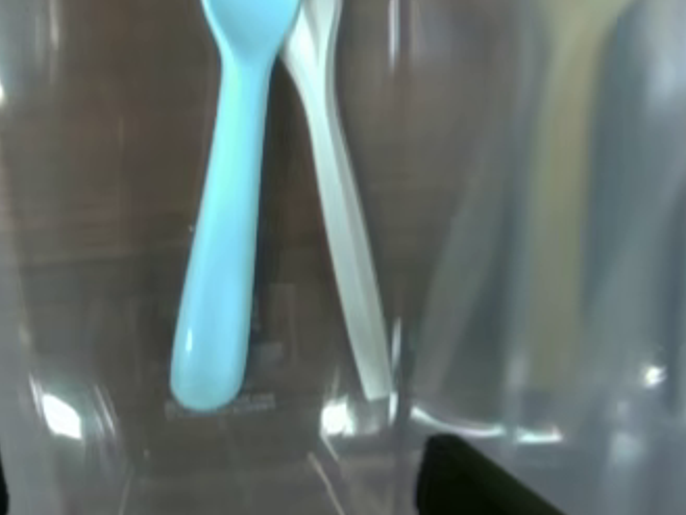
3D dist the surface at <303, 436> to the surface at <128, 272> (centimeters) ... 7.6
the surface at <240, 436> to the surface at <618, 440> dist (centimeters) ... 12.2
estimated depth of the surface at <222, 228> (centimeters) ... 18.1
